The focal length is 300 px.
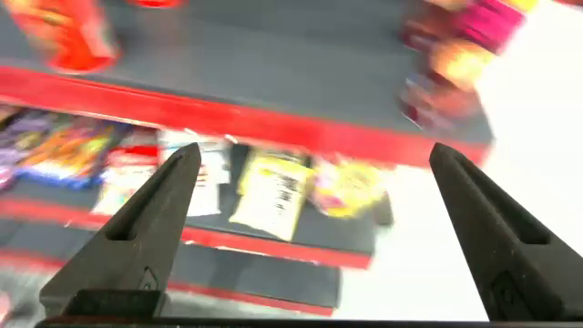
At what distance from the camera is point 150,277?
0.275ft

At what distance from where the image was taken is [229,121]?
325 mm

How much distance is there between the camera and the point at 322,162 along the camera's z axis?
0.598 m

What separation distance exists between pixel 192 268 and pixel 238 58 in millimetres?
851

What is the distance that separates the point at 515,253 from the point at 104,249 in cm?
10.5

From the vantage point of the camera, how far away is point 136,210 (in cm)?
8.7

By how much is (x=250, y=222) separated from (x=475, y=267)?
1.992 ft

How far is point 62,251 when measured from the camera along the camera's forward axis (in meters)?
0.999

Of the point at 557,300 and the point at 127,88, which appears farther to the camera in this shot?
the point at 127,88

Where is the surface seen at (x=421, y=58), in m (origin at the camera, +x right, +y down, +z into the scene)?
(0.170, -0.144, 0.402)

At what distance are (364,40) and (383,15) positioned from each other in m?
0.082

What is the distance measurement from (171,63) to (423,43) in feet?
1.061

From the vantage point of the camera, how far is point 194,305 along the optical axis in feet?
3.371

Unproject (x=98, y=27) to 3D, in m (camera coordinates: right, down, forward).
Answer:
(-0.194, -0.138, 0.294)

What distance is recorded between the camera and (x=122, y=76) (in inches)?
12.67

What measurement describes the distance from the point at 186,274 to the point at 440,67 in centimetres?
98.6

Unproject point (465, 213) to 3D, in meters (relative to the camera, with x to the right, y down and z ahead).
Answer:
(0.058, 0.016, 0.102)

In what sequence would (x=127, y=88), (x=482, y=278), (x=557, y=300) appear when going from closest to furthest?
(x=557, y=300) → (x=482, y=278) → (x=127, y=88)

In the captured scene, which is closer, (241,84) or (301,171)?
(241,84)

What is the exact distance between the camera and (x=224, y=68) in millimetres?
348

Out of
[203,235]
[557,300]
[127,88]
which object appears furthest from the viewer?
[203,235]

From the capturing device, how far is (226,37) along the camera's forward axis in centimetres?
38.6

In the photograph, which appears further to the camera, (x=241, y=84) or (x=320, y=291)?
(x=320, y=291)
